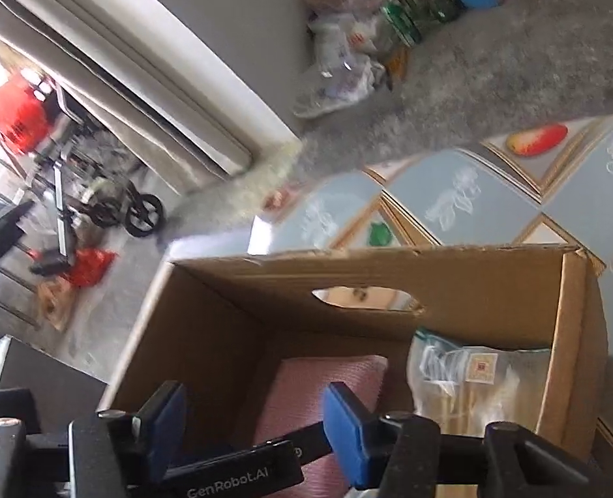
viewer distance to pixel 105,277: 1908 mm
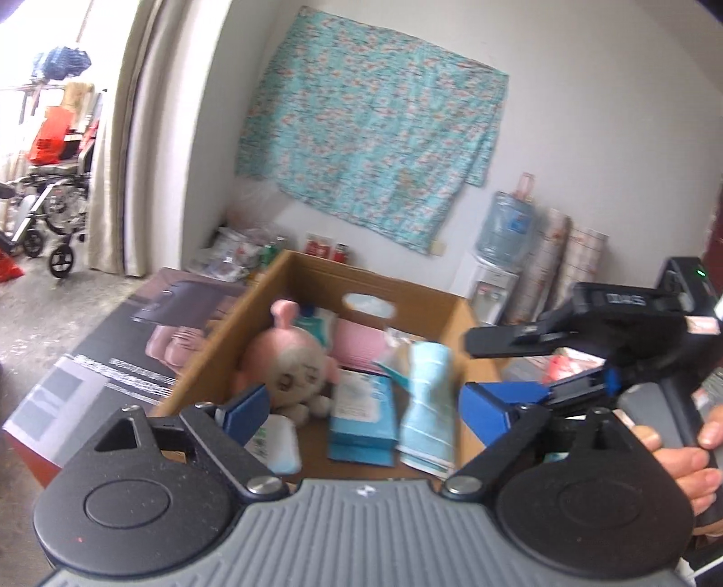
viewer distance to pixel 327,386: 392 mm
